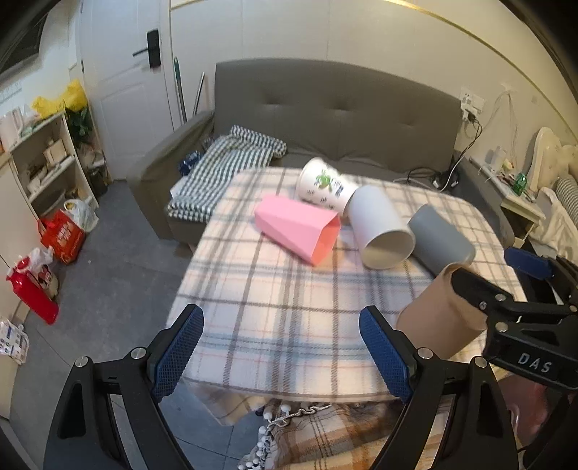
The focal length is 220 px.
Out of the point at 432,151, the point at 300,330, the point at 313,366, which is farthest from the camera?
the point at 432,151

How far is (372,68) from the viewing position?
66.3 centimetres

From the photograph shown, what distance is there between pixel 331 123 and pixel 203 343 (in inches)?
36.96

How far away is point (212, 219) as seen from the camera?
1.063ft

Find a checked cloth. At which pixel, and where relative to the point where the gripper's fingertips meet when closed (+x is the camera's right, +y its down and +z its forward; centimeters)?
(231,166), offset (-17.4, -32.1, 60.6)

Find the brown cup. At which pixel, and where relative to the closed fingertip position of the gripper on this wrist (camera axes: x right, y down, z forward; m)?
(439,318), offset (0.132, 0.024, 0.013)

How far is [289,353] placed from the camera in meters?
0.197

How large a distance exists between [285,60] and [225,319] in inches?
38.74

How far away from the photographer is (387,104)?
28.22 inches

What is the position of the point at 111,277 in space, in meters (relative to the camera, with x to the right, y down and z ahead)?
(-0.833, 0.146, 0.855)

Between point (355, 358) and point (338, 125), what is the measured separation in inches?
36.03

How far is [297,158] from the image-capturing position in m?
0.894

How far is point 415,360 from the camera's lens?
6.3 cm

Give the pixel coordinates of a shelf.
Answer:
(43, 152)

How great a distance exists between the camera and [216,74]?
76.0 centimetres

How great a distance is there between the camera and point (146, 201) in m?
0.665

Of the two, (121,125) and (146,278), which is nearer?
(146,278)

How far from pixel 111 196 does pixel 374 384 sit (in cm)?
190.0

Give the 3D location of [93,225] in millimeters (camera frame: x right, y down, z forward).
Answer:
(-1244, -151, 1081)

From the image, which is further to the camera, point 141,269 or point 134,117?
point 134,117
